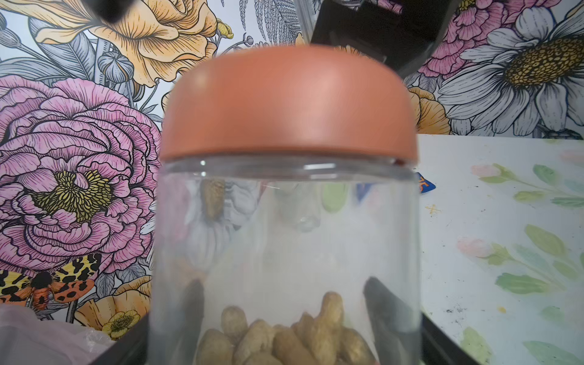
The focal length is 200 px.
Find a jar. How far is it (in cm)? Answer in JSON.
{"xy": [278, 208], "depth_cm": 5.5}
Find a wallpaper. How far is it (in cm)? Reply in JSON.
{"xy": [90, 74], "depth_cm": 35.8}
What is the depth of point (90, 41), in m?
0.353
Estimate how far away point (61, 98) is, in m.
0.340
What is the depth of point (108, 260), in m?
0.413
